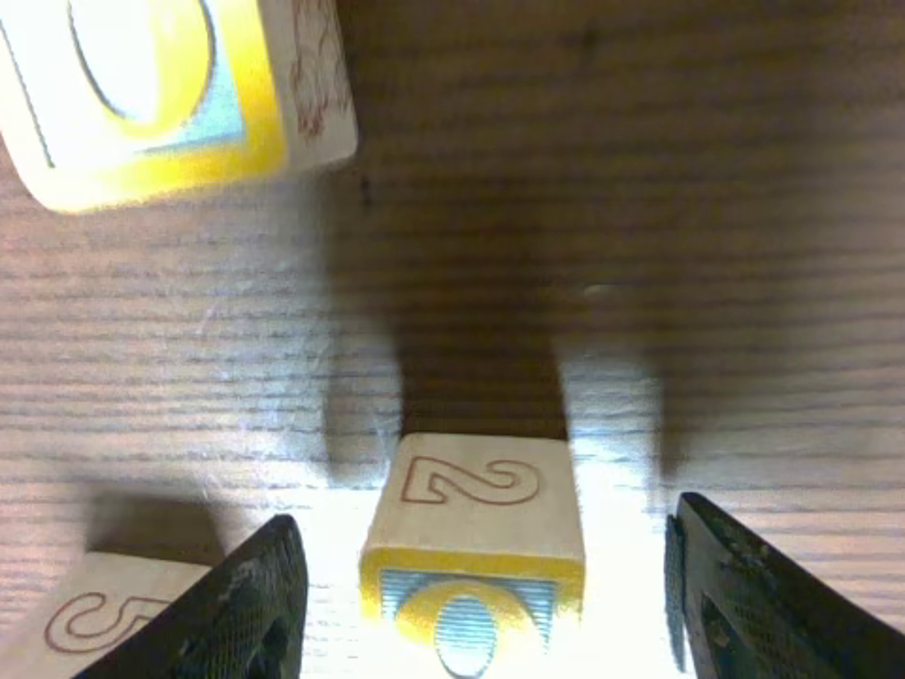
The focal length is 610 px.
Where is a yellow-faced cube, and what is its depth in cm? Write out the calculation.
Location: (472, 555)
Endpoints: (362, 555), (583, 555)
Size in pixels = 583 - 362 = 221 px
Actual size ≈ 2.9 cm
Depth = focal length * actual size / size in pixels = 610 * 2.9 / 221 = 8.0 cm
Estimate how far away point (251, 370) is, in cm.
10.4
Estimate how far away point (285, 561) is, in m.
0.089
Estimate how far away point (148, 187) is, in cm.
6.5
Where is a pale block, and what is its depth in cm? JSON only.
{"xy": [115, 591], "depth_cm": 11.0}
